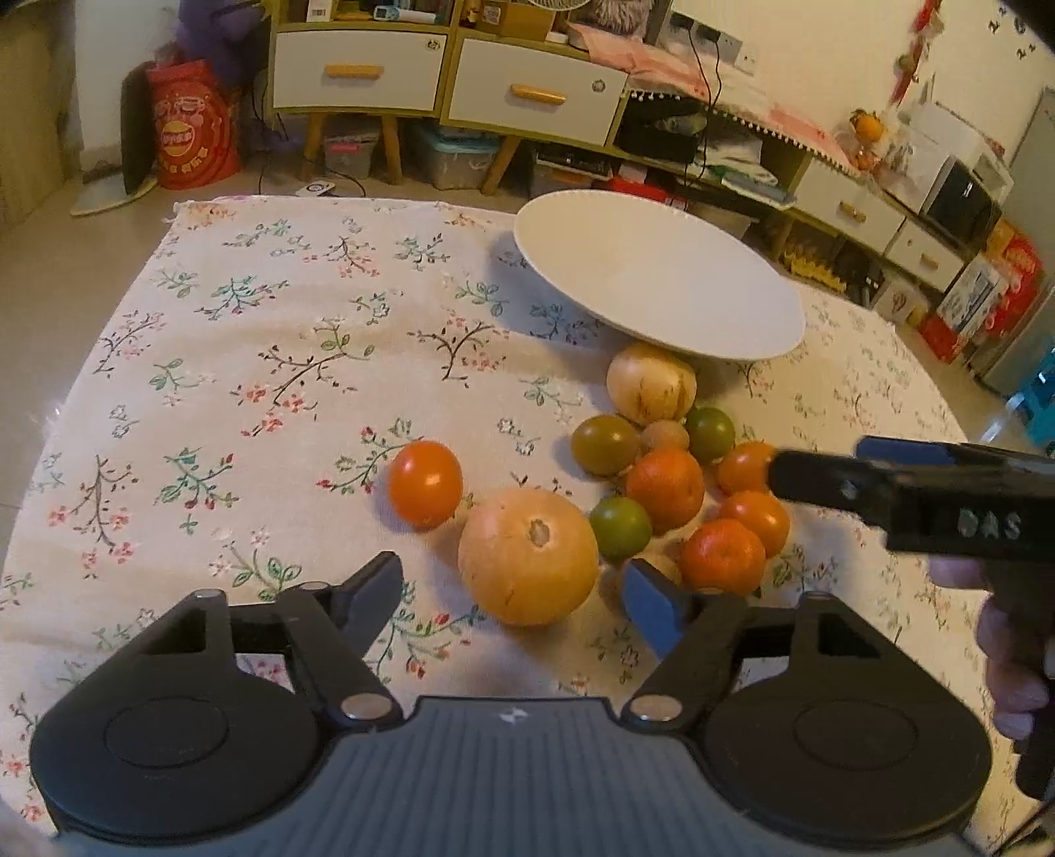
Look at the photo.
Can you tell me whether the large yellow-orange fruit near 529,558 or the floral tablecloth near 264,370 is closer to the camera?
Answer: large yellow-orange fruit
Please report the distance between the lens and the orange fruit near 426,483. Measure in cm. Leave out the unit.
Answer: 18
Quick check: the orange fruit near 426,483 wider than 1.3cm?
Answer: yes
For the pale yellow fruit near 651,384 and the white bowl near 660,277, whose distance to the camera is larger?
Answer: white bowl
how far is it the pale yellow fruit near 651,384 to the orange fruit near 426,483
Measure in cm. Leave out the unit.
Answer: 13
